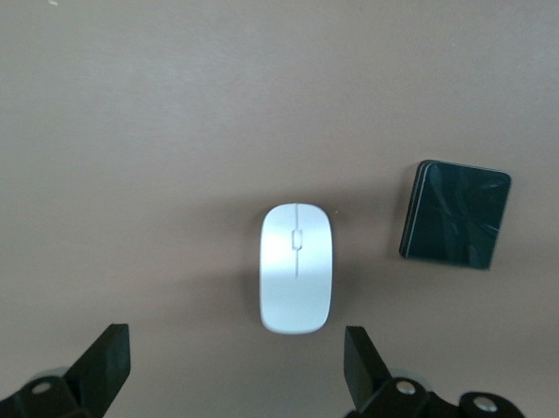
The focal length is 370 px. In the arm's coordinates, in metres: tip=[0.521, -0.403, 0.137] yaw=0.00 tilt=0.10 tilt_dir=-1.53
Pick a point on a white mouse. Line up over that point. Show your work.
White mouse: pixel (296, 269)
Where the gripper would land: (247, 236)
Error right in the image ~ 0.040 m
Error up in the image ~ -0.022 m
Image right, in the arm's axes = (cos(yaw), sin(yaw)) = (cos(0.00), sin(0.00)) = (1.000, 0.000)
Image up, in the arm's axes = (-sin(yaw), cos(yaw)) = (0.000, 1.000)
Move = error right * image right + error up * image up = 0.040 * (1.000, 0.000) + (-0.022) * (0.000, 1.000) = (0.040, -0.022) m
Target = tip + move = (0.521, -0.403) + (0.040, -0.022) = (0.561, -0.425) m
Length of the move = sqrt(0.040**2 + (-0.022)**2) = 0.046 m
Lined up before moving (within 0.02 m)? 0.046 >= 0.02, so no
